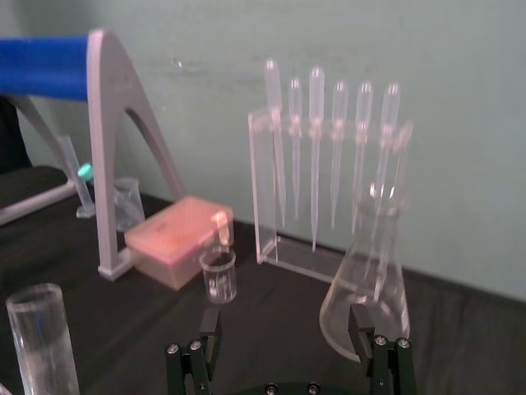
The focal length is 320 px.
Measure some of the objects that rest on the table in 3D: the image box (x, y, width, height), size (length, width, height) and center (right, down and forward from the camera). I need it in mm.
- clear plastic beaker: [199, 246, 38, 58]; [39, 39, 47]; [-50, 89, 366] mm

